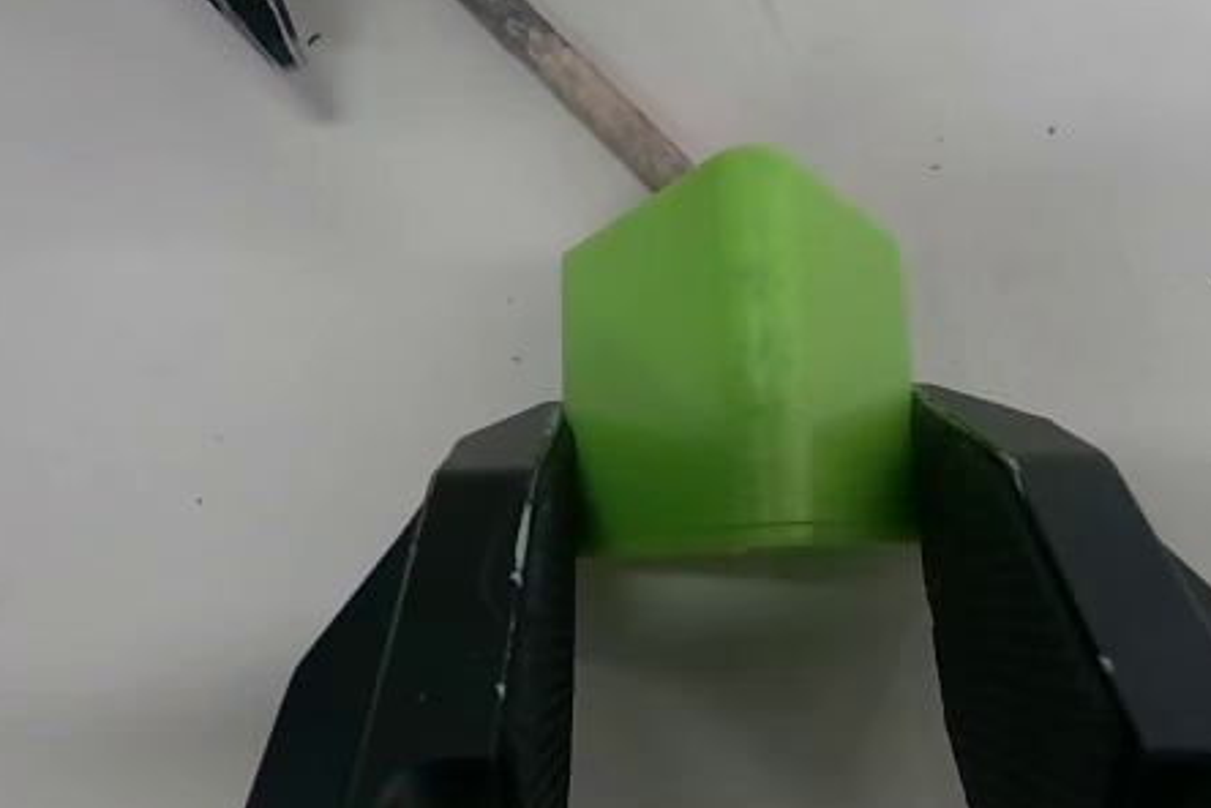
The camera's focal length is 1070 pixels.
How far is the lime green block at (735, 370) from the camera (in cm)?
7.8
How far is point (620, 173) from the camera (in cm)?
11.3
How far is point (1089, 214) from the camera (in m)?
0.108
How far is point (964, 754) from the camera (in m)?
0.082
